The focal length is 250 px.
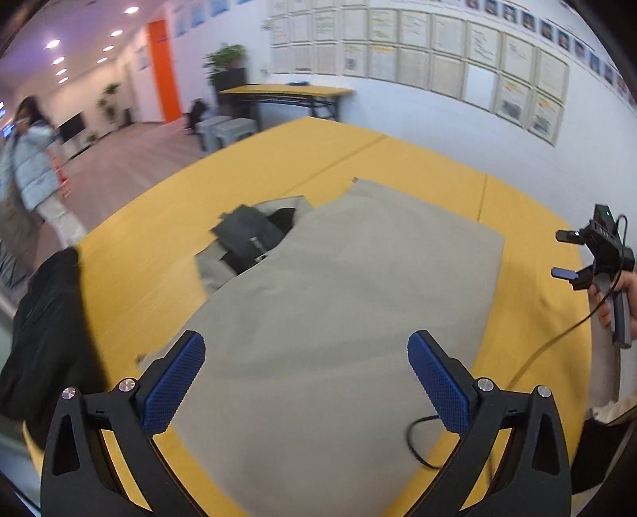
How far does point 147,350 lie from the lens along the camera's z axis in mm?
299

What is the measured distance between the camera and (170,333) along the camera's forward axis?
32.0 centimetres

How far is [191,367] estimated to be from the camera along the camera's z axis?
94 mm

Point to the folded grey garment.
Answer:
[339,318]

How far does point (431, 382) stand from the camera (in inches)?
3.47

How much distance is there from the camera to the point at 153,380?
0.225 feet

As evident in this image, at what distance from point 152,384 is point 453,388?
0.359ft

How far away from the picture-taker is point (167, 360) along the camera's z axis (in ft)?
0.266

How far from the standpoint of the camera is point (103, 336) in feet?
1.009

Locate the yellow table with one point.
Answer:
(167, 223)

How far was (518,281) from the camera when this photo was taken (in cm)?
35.9

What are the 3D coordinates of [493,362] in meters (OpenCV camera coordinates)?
(0.279, 0.151, 0.268)

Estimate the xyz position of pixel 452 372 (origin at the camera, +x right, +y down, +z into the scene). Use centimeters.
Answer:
(5.6, 4.3, 7.7)

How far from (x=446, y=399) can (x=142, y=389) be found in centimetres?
11.3
